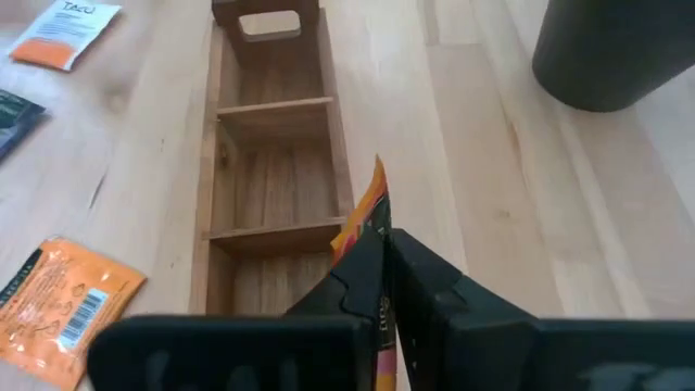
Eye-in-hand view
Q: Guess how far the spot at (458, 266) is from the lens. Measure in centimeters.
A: 20.9 cm.
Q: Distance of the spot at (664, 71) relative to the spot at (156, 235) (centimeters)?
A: 33.2 cm.
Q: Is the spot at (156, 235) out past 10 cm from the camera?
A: Yep.
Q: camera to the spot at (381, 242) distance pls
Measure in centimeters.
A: 9.5 cm.
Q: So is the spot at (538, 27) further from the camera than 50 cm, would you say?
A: Nope.
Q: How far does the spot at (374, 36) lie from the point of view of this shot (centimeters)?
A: 30.0 cm.
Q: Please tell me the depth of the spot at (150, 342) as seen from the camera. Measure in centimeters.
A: 3.3 cm.
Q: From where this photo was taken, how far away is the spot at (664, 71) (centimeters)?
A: 21.4 cm.
